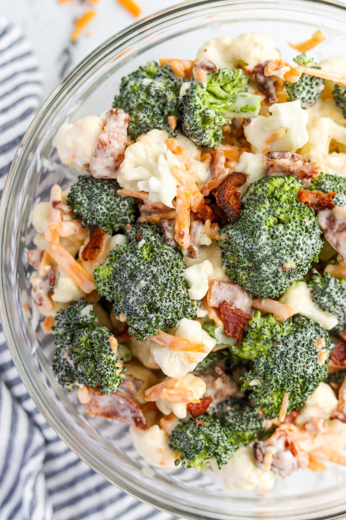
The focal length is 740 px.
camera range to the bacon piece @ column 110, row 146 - 299 millimetres
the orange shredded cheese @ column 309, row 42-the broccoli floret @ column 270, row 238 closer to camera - the broccoli floret
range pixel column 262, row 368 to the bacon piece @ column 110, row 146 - 110 millimetres
